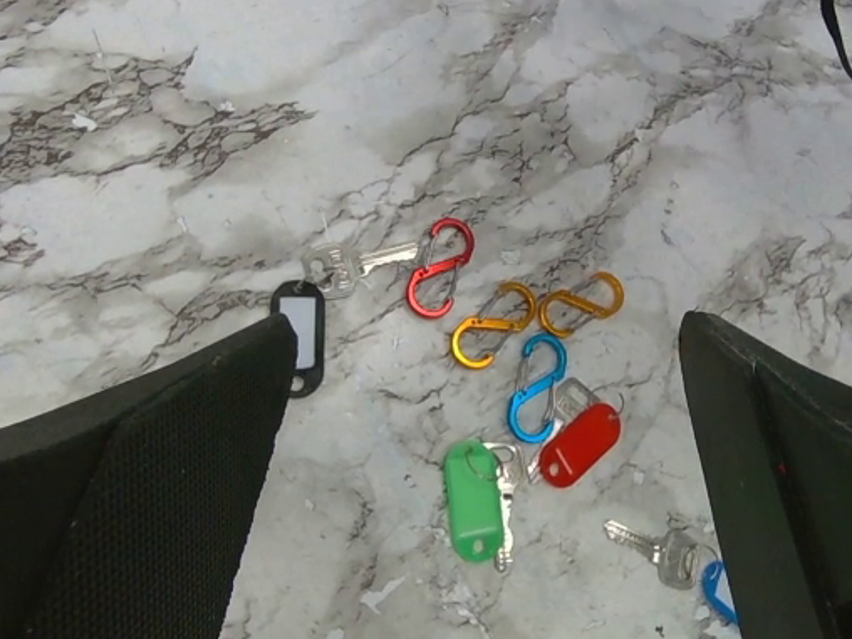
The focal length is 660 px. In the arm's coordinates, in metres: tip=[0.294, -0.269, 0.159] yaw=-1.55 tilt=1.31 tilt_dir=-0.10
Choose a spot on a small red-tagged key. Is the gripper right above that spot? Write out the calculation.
Small red-tagged key: pixel (567, 457)
Going straight down, the gripper lands at: (359, 421)
Error right in the image: about 0.095 m
Error up in the image: about -0.012 m
Image right, in the arm's axes = (cos(yaw), sin(yaw)) = (cos(-1.55), sin(-1.55)) = (0.021, -1.000)
Image up, in the arm's axes = (-sin(yaw), cos(yaw)) = (1.000, 0.021)
Move = error right * image right + error up * image up = 0.095 * (0.021, -1.000) + (-0.012) * (1.000, 0.021) = (-0.010, -0.095) m
New position = tip + move = (0.294, -0.269) + (-0.010, -0.095) = (0.284, -0.364) m
Distance to move = sqrt((-0.010)^2 + (-0.095)^2) = 0.096 m
Lined up (within 0.02 m)? 0.096 >= 0.02, so no
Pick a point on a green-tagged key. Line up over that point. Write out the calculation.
Green-tagged key: pixel (470, 468)
Going straight down, the gripper lands at: (359, 421)
Error right in the image: about 0.048 m
Error up in the image: about -0.018 m
Image right, in the arm's axes = (cos(yaw), sin(yaw)) = (cos(-1.55), sin(-1.55)) = (0.021, -1.000)
Image up, in the arm's axes = (-sin(yaw), cos(yaw)) = (1.000, 0.021)
Move = error right * image right + error up * image up = 0.048 * (0.021, -1.000) + (-0.018) * (1.000, 0.021) = (-0.017, -0.048) m
New position = tip + move = (0.294, -0.269) + (-0.017, -0.048) = (0.277, -0.317) m
Distance to move = sqrt((-0.017)^2 + (-0.048)^2) = 0.051 m
Lined up before the move (within 0.02 m)? 0.051 >= 0.02, so no
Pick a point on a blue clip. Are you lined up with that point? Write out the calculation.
Blue clip: pixel (549, 381)
Going straight down, the gripper lands at: (359, 421)
Error right in the image: about 0.085 m
Error up in the image: about 0.022 m
Image right, in the arm's axes = (cos(yaw), sin(yaw)) = (cos(-1.55), sin(-1.55)) = (0.021, -1.000)
Image up, in the arm's axes = (-sin(yaw), cos(yaw)) = (1.000, 0.021)
Move = error right * image right + error up * image up = 0.085 * (0.021, -1.000) + 0.022 * (1.000, 0.021) = (0.024, -0.085) m
New position = tip + move = (0.294, -0.269) + (0.024, -0.085) = (0.318, -0.354) m
Distance to move = sqrt(0.024^2 + (-0.085)^2) = 0.088 m
Lined up (within 0.02 m)? 0.088 >= 0.02, so no
